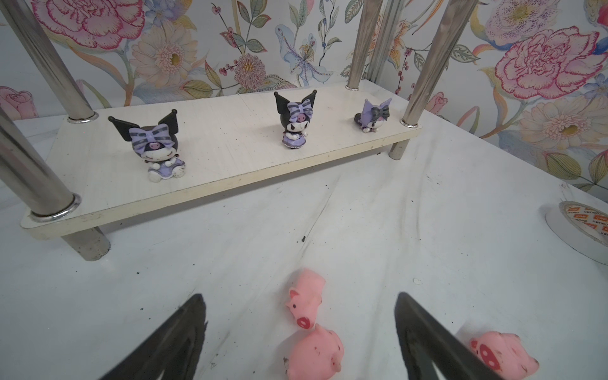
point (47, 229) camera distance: 17.2 centimetres
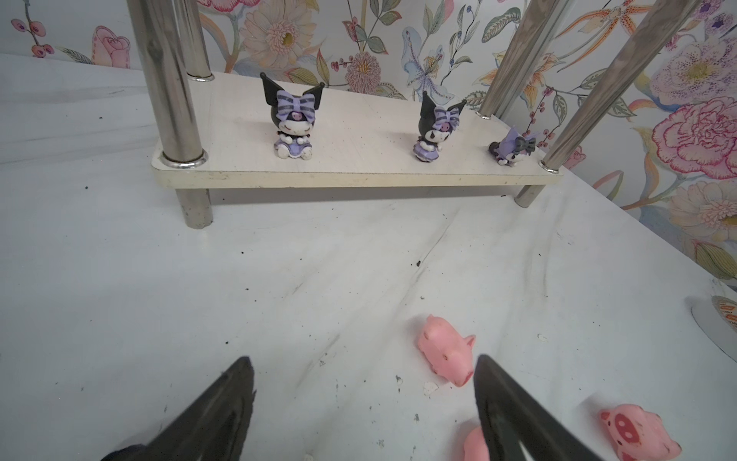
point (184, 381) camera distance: 16.1 centimetres
